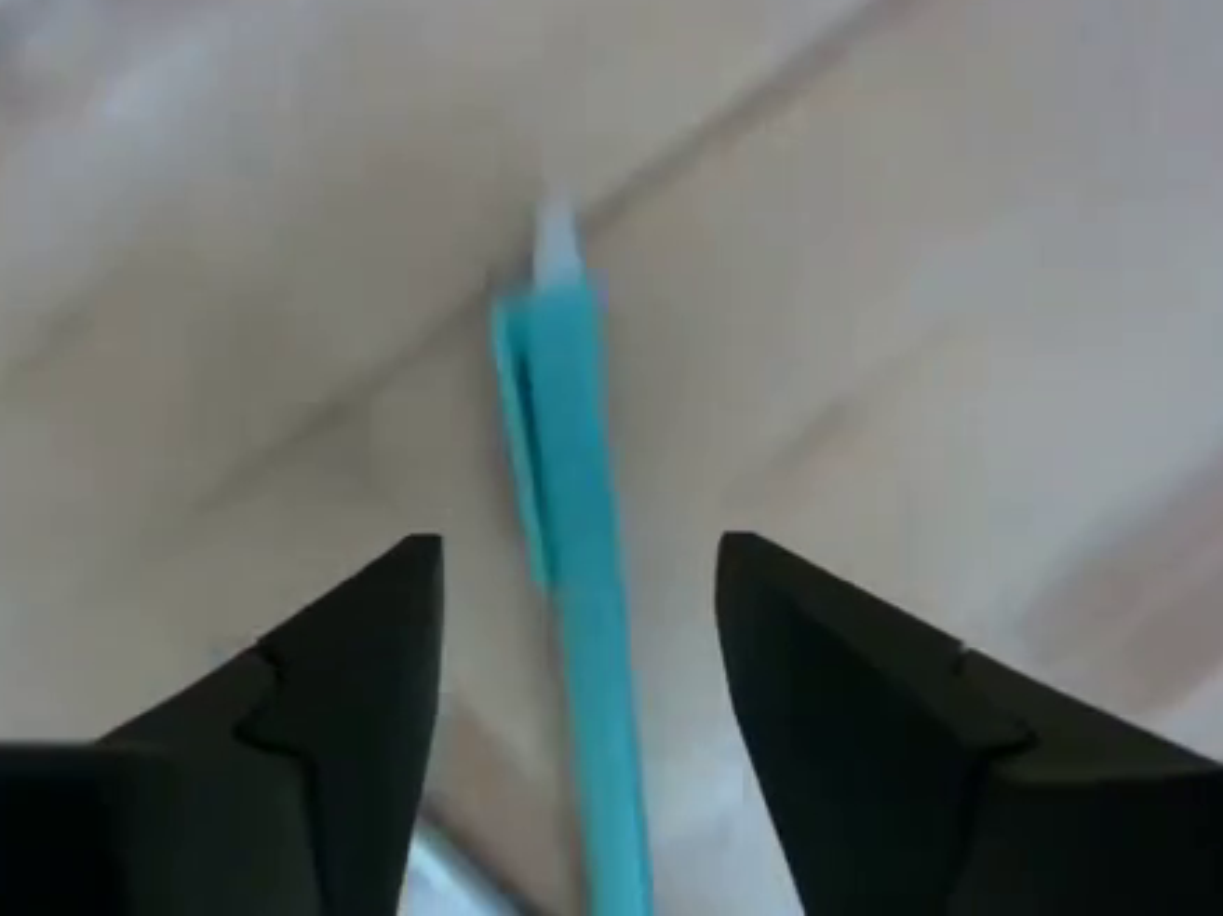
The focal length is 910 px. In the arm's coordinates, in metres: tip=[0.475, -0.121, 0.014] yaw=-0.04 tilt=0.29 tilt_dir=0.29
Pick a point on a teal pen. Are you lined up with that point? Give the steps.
Teal pen: at (571, 540)
Going straight down, the gripper lands at: (564, 554)
Offset right in the image ≈ 0.001 m
Offset up in the image ≈ 0.001 m
Image right, in the arm's axes = (cos(yaw), sin(yaw)) = (cos(-0.04), sin(-0.04)) = (0.999, -0.040)
Image up, in the arm's axes = (-sin(yaw), cos(yaw)) = (0.040, 0.999)
Move = offset right × image right + offset up × image up = 0.001 × (0.999, -0.040) + 0.001 × (0.040, 0.999) = (0.001, 0.001) m
Goal = tip + move = (0.475, -0.121) + (0.001, 0.001) = (0.476, -0.120) m
Distance to move = √(0.001² + 0.001²) = 0.001 m
Lined up (within 0.02 m)? 0.001 < 0.02, so yes
